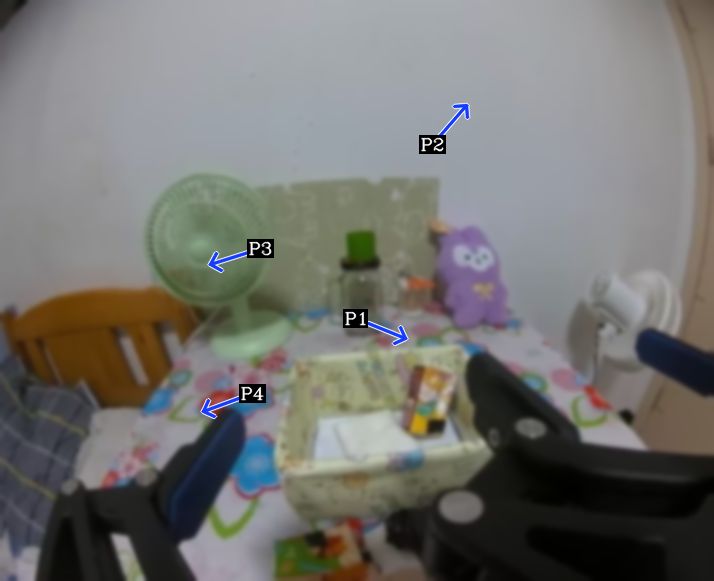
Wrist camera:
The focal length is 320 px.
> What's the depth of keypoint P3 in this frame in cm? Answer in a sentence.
The z-distance from the camera to keypoint P3 is 42.8 cm.
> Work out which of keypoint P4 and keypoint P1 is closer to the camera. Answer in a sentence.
The nearer to the camera, of keypoint P4 and keypoint P1, is keypoint P4.
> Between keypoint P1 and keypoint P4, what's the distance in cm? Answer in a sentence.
The straight-line distance between keypoint P1 and keypoint P4 is 36.5 cm.
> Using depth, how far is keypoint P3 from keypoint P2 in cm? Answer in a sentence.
Going straight from keypoint P3 to keypoint P2 covers 59.5 cm.
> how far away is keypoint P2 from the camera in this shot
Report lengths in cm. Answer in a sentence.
From where the picture was taken, keypoint P2 is about 57.6 cm away.
